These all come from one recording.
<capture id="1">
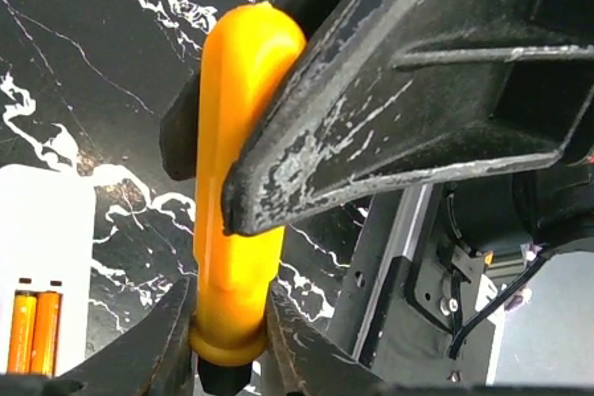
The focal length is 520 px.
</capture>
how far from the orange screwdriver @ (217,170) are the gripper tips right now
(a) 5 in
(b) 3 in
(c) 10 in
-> b
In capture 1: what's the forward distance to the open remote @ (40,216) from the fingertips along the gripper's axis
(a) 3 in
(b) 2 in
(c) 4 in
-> a
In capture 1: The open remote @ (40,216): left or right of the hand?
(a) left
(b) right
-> a
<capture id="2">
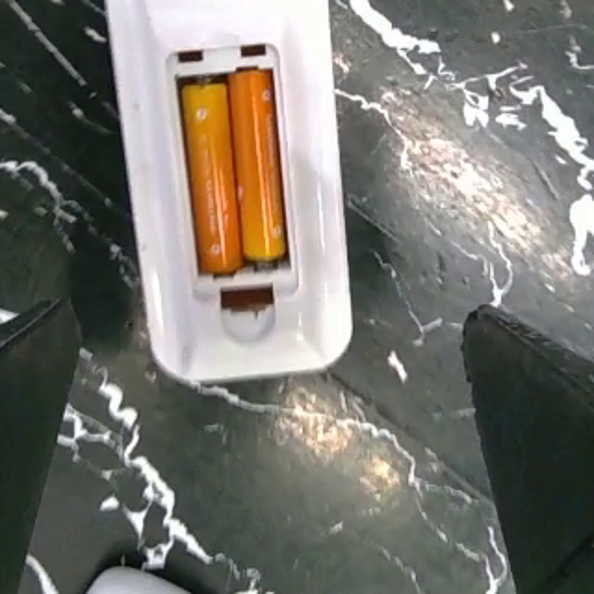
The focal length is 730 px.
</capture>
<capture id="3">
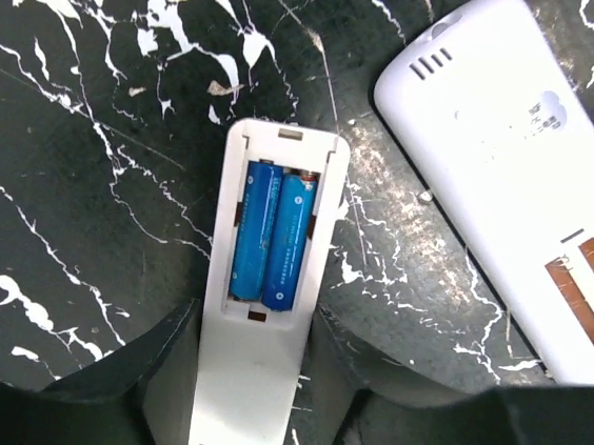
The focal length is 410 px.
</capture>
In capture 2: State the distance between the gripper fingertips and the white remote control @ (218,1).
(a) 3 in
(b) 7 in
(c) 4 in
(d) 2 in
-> a
